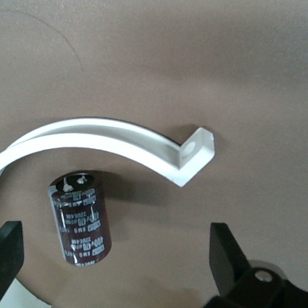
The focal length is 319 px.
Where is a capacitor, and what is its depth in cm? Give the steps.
Position in the image: (81, 218)
Edge pixels: (71, 172), (92, 264)
Size in the image = sqrt((92 - 71)**2 + (264 - 172)**2) = 94 px
Physical size ~ 5.3 cm
Distance from the camera = focal length * physical size / size in the image = 319 * 5.3 / 94 = 18.0 cm
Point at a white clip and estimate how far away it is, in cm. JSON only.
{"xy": [100, 137], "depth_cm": 15.7}
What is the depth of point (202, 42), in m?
0.160
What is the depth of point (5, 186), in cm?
20.0
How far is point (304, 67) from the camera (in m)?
0.159
